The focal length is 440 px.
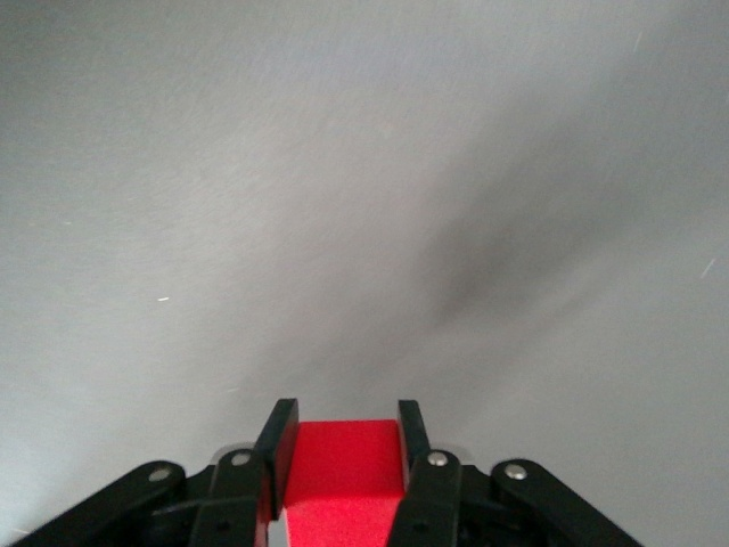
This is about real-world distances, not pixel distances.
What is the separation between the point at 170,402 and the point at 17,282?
111 mm

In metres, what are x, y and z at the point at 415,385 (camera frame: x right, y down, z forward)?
(0.028, 0.065, 0.258)

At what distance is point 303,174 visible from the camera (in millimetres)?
217

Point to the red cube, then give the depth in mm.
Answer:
[343, 462], 130 mm

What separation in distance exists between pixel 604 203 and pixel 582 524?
16.6 cm

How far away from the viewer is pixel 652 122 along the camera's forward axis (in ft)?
0.648

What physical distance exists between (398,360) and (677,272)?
0.500 ft

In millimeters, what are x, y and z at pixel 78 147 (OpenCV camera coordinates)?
(-145, -64, 218)

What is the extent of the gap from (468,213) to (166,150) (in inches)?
6.00

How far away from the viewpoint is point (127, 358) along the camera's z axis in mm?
265

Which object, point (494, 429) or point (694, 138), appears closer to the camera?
point (694, 138)

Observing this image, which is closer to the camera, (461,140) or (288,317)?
(461,140)

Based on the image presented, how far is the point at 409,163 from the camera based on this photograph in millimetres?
211

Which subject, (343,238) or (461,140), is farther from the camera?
(343,238)

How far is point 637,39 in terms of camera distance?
186mm

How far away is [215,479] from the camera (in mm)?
108

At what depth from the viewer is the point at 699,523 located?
0.285 meters

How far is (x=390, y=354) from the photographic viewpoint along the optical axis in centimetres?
25.2
